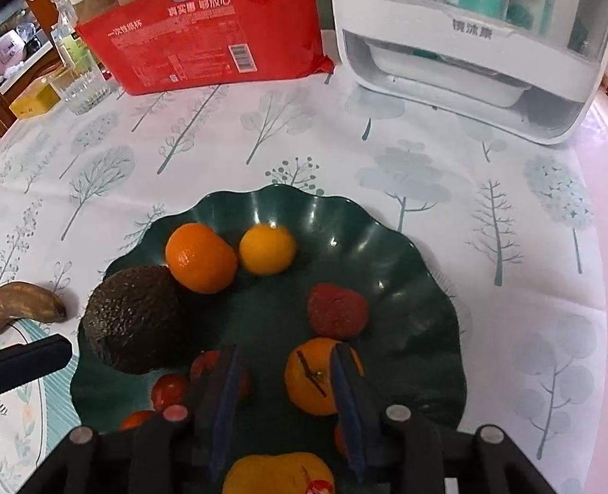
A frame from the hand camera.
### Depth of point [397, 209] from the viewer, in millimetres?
224

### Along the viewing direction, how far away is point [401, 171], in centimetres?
24.2

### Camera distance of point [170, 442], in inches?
2.4

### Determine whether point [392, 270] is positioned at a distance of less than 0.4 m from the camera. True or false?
true

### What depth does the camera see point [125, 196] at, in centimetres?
27.0

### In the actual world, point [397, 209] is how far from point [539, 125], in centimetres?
18.9

